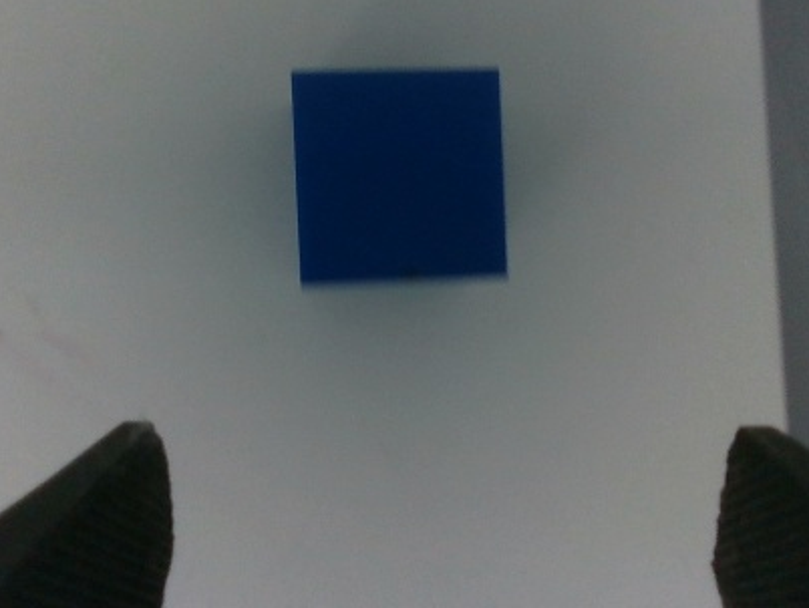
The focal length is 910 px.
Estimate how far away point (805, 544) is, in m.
0.097
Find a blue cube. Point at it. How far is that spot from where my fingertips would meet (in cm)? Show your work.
Where the fingertips would meet: at (441, 496), depth ≈ 11.9 cm
Blue cube: at (399, 176), depth ≈ 22.0 cm
Forward = object depth − fingertip depth = 22.0 − 11.9 = 10.1 cm
Right of the fingertips ≈ -0.4 cm
Down from the fingertips ≈ -5.0 cm
Straight-line distance = √(forward² + right² + down²) = √(10.1² + (-0.4)² + (-5.0)²) = 11.3 cm
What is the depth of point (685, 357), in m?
0.275
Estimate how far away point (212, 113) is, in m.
0.261
